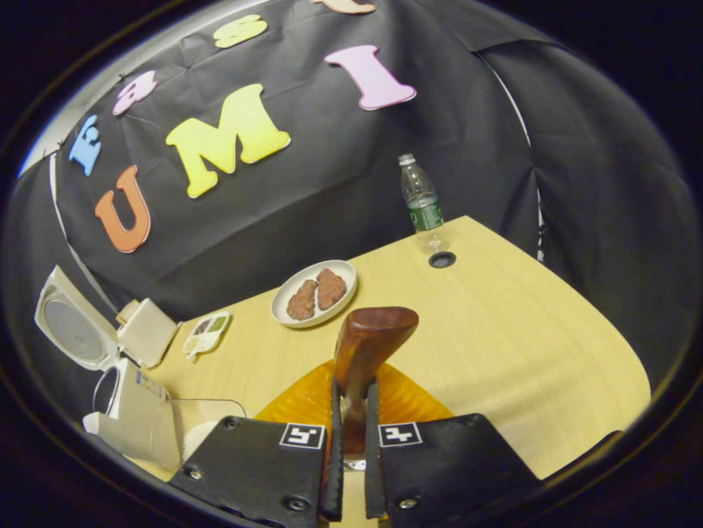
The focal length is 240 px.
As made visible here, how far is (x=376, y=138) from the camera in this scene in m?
0.532

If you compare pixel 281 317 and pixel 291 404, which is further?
pixel 281 317

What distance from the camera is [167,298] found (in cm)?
64.6

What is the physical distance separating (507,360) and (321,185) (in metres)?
0.573

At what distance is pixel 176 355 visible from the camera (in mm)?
471

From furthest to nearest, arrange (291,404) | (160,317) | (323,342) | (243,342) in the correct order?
1. (160,317)
2. (243,342)
3. (323,342)
4. (291,404)

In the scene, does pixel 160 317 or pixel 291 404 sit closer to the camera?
pixel 291 404

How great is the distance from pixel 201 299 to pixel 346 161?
66.4 centimetres

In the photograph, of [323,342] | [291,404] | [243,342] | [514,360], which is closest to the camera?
[291,404]

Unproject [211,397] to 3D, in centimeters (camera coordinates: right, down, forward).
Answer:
(-25.1, 26.9, 30.3)

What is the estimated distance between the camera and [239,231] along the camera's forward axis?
1.995 feet

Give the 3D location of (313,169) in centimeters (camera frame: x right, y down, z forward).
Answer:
(-9.9, -27.7, 56.2)

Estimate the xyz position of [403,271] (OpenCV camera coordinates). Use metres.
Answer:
(0.096, 0.016, 0.425)

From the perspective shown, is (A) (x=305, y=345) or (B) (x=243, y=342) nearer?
(A) (x=305, y=345)

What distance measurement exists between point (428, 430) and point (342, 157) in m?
0.622

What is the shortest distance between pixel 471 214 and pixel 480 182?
11.5cm

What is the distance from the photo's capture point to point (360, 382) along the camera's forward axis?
3.88 inches

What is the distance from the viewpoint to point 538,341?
191 millimetres

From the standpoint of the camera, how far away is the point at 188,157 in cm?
51.0

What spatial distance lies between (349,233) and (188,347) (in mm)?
560

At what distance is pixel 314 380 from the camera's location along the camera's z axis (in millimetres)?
110

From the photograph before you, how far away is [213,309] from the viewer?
0.692m

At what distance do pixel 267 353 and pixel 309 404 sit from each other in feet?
1.081
